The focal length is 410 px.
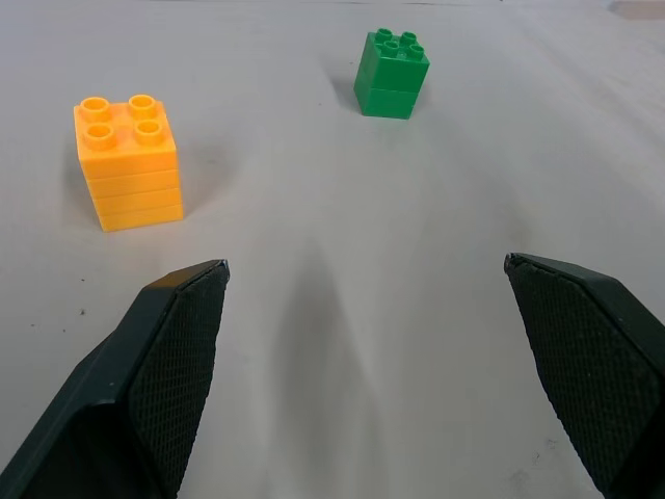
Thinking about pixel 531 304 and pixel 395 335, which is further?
pixel 395 335

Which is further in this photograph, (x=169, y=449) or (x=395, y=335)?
(x=395, y=335)

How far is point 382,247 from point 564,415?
124mm

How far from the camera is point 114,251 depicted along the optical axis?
16.4cm

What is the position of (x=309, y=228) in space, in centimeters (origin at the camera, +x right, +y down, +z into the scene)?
(-1.1, -1.1, 19.4)

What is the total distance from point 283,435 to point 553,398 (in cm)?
8.4

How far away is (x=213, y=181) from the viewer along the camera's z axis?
0.662ft

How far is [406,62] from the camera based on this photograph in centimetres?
23.7

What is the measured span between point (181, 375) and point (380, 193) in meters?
0.17

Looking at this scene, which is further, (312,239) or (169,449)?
(312,239)

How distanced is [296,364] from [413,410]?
44 millimetres

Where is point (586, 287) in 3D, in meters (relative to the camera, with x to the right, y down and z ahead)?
(0.045, 0.006, 0.072)

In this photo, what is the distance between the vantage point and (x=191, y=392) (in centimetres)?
7.5

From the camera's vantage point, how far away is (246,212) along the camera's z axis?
0.19 m

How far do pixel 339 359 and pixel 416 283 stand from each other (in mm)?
53

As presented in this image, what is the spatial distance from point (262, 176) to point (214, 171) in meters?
0.02

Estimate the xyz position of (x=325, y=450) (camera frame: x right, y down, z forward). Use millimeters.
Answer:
(-2, 64, 131)

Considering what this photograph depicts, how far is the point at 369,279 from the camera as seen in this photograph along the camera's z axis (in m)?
0.18

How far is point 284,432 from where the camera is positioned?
132 mm

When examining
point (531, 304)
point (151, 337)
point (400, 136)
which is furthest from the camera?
point (400, 136)

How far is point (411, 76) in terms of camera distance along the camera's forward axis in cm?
24.6

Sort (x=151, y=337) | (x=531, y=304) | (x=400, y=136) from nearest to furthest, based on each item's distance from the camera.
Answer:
(x=151, y=337)
(x=531, y=304)
(x=400, y=136)

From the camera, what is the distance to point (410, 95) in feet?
0.84
